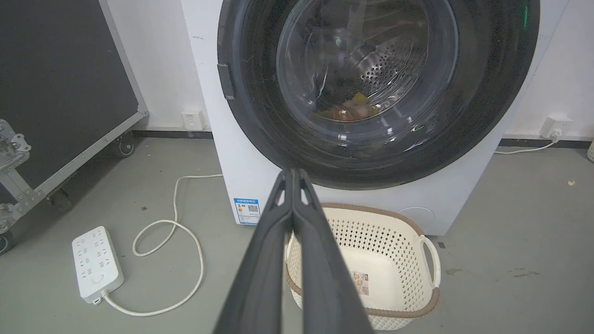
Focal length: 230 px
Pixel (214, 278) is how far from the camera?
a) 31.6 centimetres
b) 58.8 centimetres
b)
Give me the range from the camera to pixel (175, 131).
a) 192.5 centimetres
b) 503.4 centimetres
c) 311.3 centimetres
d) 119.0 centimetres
d)
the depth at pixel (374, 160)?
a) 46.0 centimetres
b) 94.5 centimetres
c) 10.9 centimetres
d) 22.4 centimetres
a)
